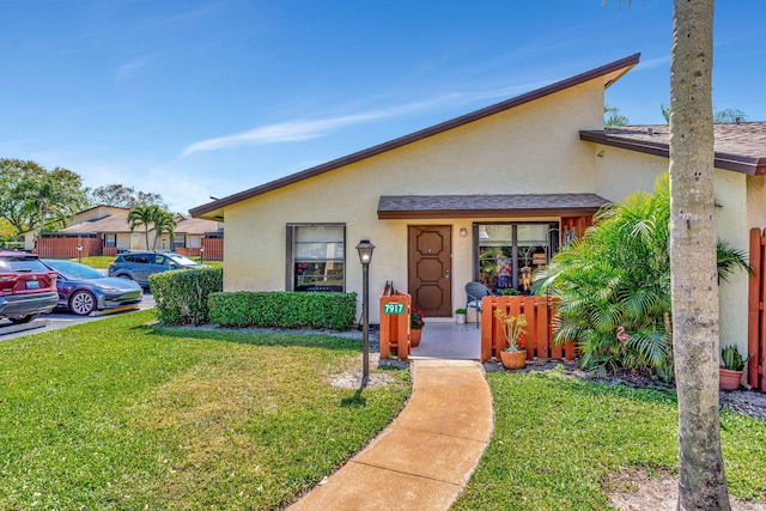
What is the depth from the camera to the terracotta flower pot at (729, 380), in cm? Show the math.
Edges: (719, 374), (743, 374)
Physical size across the view ≈ 31.5 cm
Size in pixels = 743 - 719 = 24 px
Focal length ≈ 390 px
Distance from the camera = focal length × physical size / size in pixels = 390 × 31.5 / 24 = 511.9 cm
